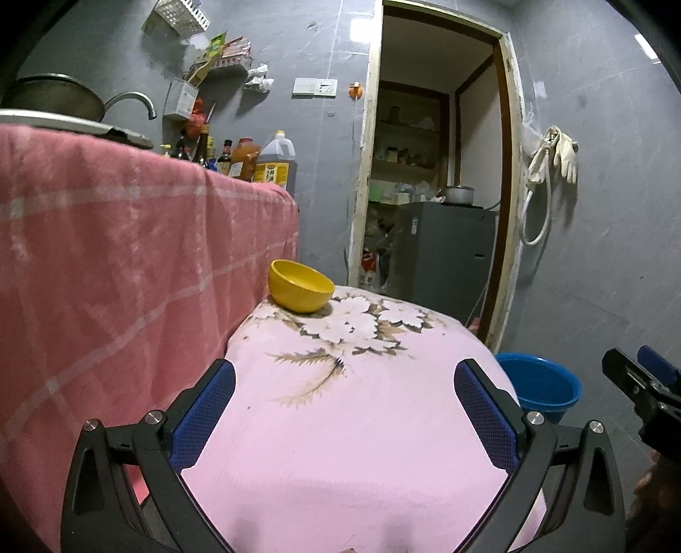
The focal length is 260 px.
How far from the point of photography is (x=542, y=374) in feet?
1.707

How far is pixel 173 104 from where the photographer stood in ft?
2.014

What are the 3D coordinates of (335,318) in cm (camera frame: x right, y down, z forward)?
(-1.2, 6.2, 51.4)

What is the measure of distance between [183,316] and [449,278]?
4.491 feet

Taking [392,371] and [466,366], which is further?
[392,371]

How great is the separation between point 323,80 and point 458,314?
54.56 inches

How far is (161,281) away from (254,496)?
196 millimetres

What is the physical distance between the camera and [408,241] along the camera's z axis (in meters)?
1.475

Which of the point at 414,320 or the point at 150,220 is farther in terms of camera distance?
the point at 414,320

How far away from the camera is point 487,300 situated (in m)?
1.141

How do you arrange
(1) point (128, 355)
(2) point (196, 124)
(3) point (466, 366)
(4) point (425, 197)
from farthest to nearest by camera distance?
(4) point (425, 197), (2) point (196, 124), (1) point (128, 355), (3) point (466, 366)

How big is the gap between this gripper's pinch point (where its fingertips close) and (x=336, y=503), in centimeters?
13.2

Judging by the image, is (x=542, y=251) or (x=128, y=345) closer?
(x=128, y=345)

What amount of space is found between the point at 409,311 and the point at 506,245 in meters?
0.781

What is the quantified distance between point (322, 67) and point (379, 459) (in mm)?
1195

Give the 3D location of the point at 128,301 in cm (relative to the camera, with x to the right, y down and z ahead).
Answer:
(-16.1, 1.1, 14.8)

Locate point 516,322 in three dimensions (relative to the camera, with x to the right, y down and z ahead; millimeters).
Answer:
(826, 168, 1036)

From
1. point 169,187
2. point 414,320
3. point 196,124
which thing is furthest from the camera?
point 196,124

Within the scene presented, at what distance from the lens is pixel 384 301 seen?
1.935ft

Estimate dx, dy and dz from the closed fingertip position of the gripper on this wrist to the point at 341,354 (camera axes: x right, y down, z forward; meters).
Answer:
(0.000, 0.063, 0.241)

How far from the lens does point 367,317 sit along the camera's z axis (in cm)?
52.8

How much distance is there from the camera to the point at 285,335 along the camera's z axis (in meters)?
0.385

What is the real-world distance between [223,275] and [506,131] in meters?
1.352

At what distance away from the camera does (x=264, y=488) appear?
152 mm

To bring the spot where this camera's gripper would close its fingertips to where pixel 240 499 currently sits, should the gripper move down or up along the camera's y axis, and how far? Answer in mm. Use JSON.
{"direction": "down", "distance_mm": 126}

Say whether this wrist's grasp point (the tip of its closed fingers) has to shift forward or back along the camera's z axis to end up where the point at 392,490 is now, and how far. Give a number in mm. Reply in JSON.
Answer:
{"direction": "forward", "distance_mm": 31}

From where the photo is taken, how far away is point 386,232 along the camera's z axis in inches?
73.64
